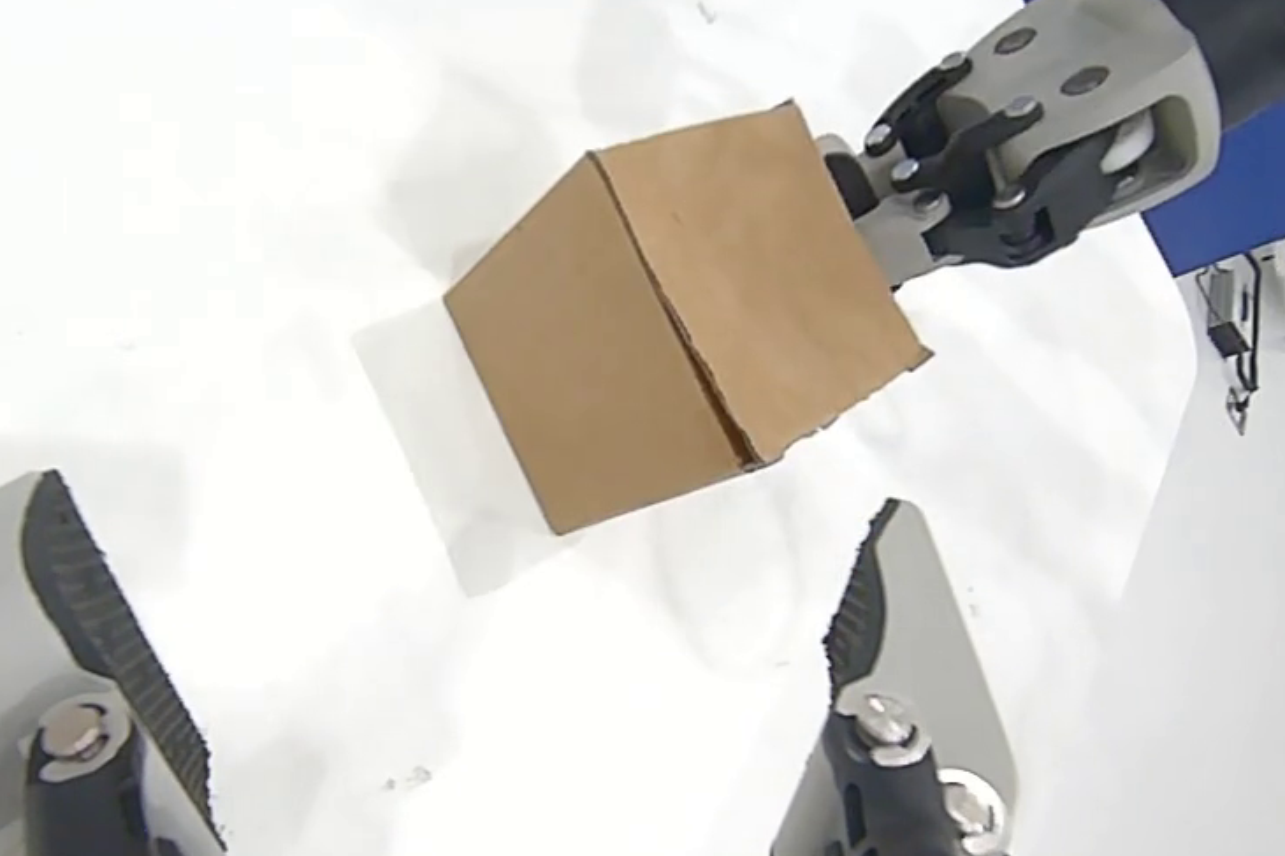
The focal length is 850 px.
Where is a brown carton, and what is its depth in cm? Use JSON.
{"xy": [686, 303], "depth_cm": 19.9}
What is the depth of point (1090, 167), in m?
0.218
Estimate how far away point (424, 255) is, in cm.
25.1
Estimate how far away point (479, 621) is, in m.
0.238
